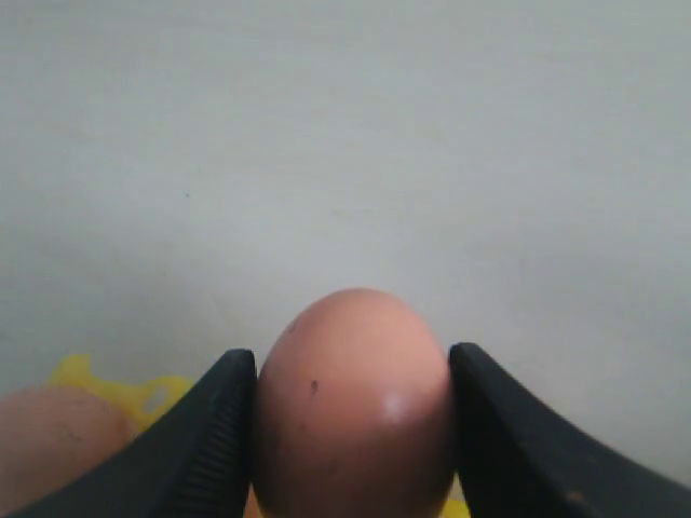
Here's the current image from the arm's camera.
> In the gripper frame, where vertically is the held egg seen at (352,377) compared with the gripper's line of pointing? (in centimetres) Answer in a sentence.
In the wrist camera image, the vertical offset of the held egg seen at (352,377) from the gripper's pointing line is 1.6 centimeters up.
